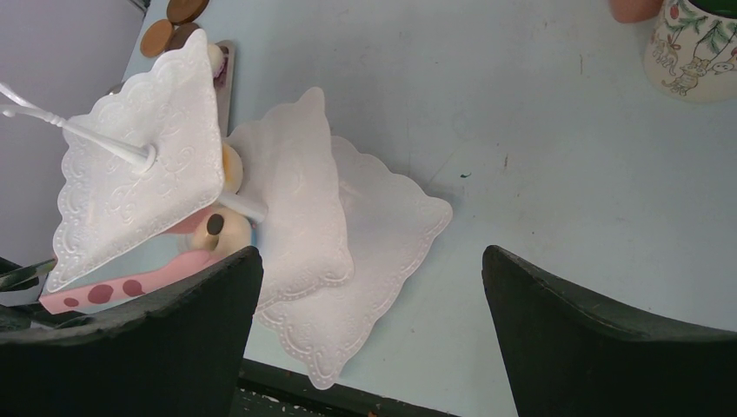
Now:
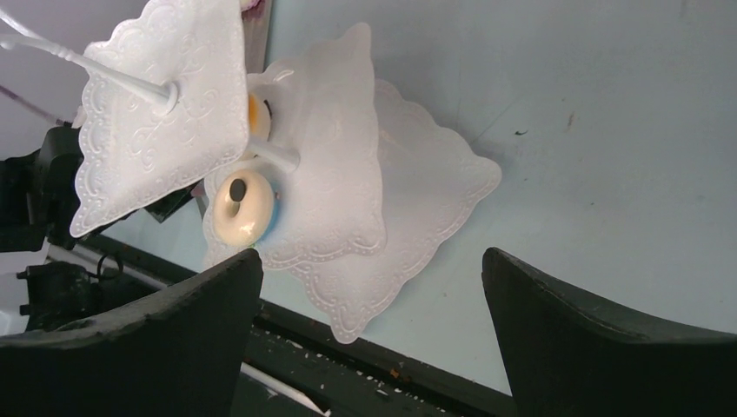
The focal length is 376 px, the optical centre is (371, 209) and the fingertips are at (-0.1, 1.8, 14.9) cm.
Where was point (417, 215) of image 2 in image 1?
[381, 256]
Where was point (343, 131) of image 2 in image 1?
[306, 180]
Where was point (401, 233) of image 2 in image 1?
[368, 274]
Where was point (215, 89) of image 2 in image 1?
[190, 146]
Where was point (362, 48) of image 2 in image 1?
[318, 108]
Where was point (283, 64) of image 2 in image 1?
[248, 126]
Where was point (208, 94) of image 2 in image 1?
[184, 151]
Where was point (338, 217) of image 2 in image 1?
[308, 257]
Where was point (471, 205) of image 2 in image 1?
[429, 241]
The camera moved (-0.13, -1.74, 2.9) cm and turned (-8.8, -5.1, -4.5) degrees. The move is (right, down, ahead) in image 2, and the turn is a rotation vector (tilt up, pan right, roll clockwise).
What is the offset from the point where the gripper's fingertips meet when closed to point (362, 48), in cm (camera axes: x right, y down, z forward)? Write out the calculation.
Same point in image 1: (318, 108)
Lens distortion: small
With the camera's turn undone = (318, 108) rotated by (8.8, 5.1, 4.5) degrees = (361, 41)
Shift in y = 41 − 48 = -7 px, too small to triangulate
Depth ≈ 31.5 cm
Right of the camera = (x − centre x) × depth / focal length = (362 − 371) × 31.5 / 376 = -0.8 cm
Down from the camera = (y − centre y) × depth / focal length = (48 − 209) × 31.5 / 376 = -13.5 cm
From the fingertips = (right, down, depth) − fingertips = (-0.8, -13.5, 31.5) − (-0.1, 1.8, 14.9) = (-0.7, -15.3, 16.6) cm
Between the fingers? no
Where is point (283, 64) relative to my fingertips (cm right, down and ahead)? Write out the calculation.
Same point in image 1: (248, 126)
Lens distortion: small
With the camera's turn undone = (248, 126) rotated by (8.8, 5.1, 4.5) degrees = (288, 57)
Shift in y = 57 − 64 = -7 px, too small to triangulate
Depth ≈ 34.8 cm
Right of the camera = (x − centre x) × depth / focal length = (283 − 371) × 34.8 / 376 = -8.1 cm
Down from the camera = (y − centre y) × depth / focal length = (64 − 209) × 34.8 / 376 = -13.4 cm
From the fingertips = (right, down, depth) − fingertips = (-8.1, -13.4, 34.8) − (-0.1, 1.8, 14.9) = (-8.0, -15.2, 19.9) cm
Between the fingers? no
